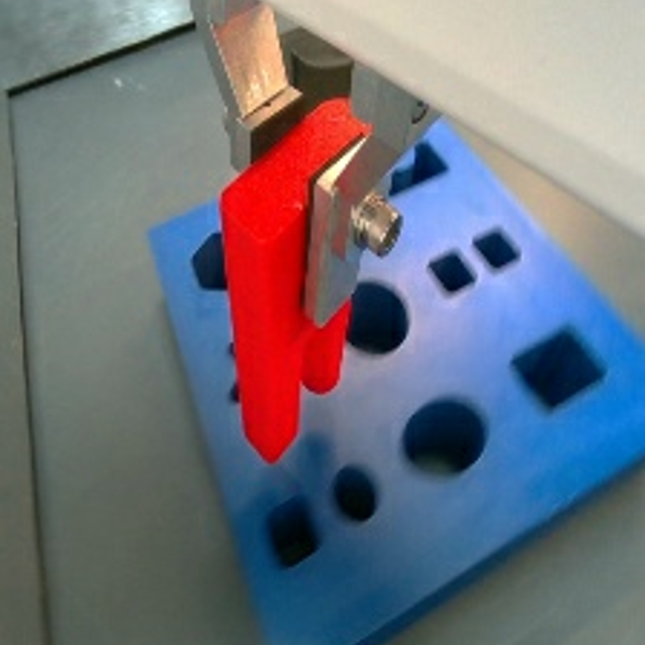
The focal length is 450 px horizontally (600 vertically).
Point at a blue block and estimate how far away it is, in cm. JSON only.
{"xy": [488, 390], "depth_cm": 23.4}
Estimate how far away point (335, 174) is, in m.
0.11
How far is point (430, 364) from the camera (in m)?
0.24
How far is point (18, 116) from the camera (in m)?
0.48
